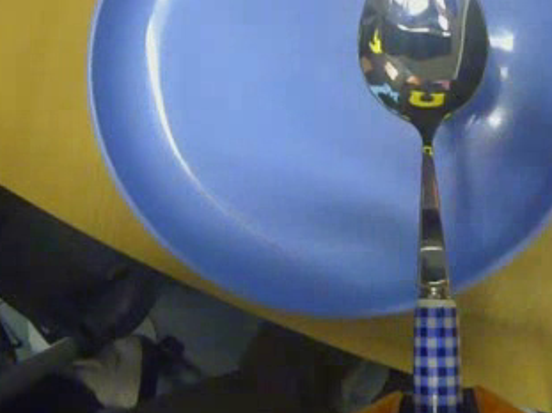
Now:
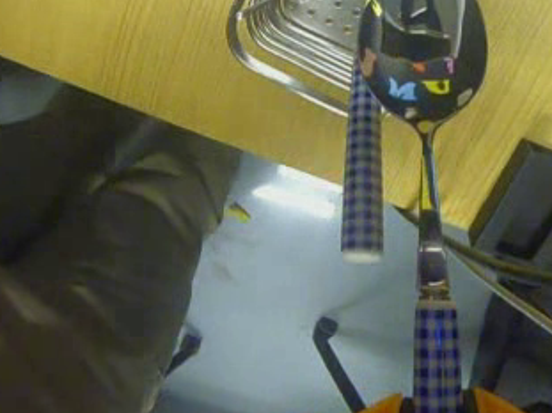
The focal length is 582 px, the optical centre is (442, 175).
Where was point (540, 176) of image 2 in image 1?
out of view
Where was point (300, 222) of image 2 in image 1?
out of view
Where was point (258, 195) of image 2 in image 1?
out of view
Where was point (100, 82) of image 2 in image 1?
out of view
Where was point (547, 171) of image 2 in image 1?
out of view
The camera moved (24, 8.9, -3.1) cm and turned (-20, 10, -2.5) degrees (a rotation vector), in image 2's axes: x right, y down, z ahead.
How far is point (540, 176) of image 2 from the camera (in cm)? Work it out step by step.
In image 1: out of view, so can't triangulate
Estimated depth ≈ 33.7 cm
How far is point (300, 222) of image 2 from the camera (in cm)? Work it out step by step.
In image 1: out of view, so can't triangulate
Estimated depth ≈ 121.4 cm
